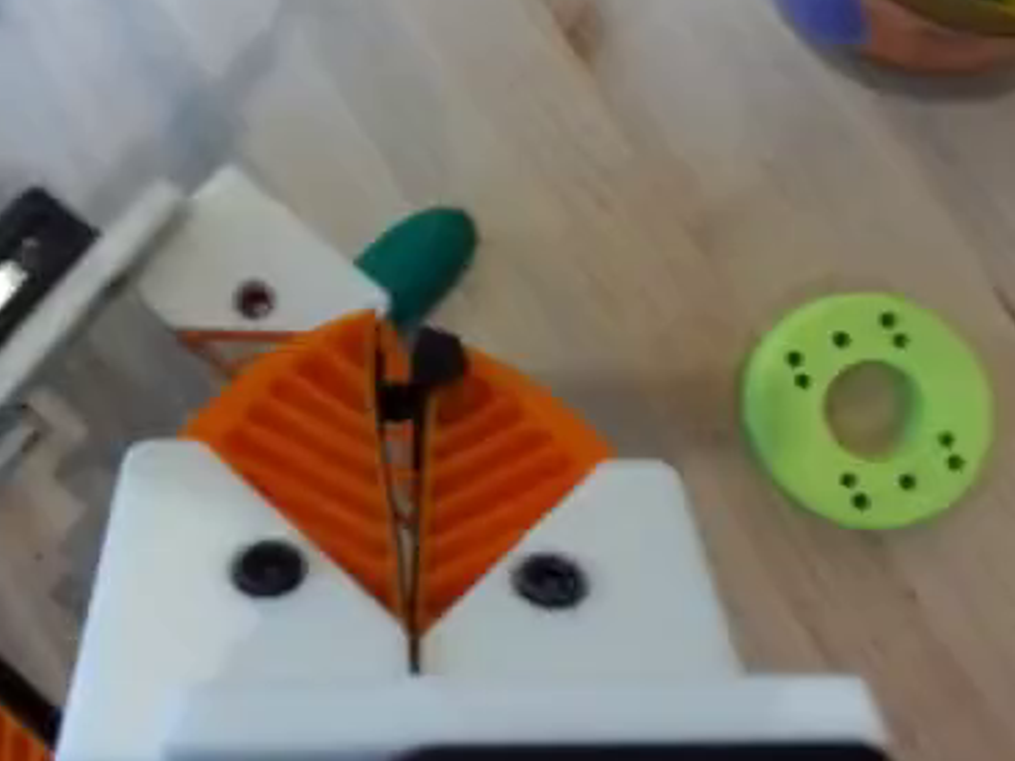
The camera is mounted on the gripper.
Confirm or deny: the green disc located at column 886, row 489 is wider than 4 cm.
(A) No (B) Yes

B

